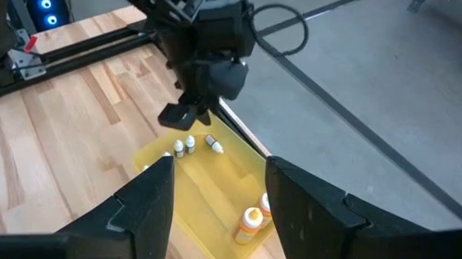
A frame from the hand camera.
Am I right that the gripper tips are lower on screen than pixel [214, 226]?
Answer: No.
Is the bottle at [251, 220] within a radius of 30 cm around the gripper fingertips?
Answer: No.
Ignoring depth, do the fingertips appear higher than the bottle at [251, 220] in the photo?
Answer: Yes.
